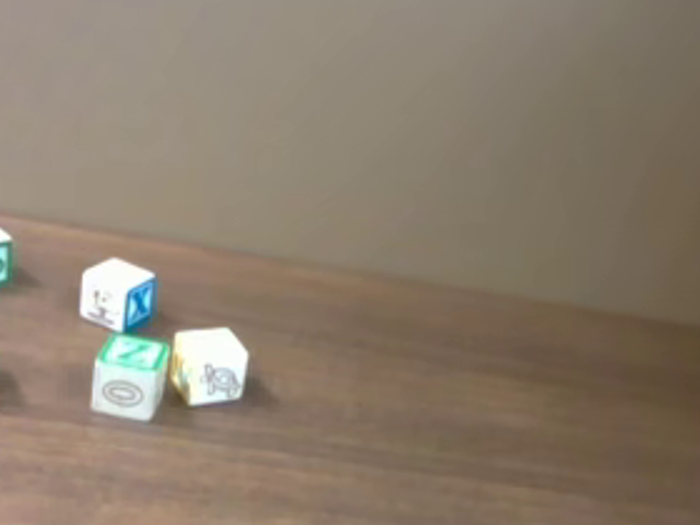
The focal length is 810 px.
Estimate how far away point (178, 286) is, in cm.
54.5
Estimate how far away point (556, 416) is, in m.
0.520
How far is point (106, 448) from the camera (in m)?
0.384
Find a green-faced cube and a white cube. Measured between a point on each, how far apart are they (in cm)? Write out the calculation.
Green-faced cube: pixel (133, 358), depth ≈ 40.3 cm
White cube: pixel (211, 356), depth ≈ 42.8 cm
Difference in the image plane ≈ 3.2 cm
Depth difference = 42.8 − 40.3 = 2.5 cm
Distance = √(difference in the image plane² + depth difference²) = √(3.2² + 2.5²) = 4.1 cm
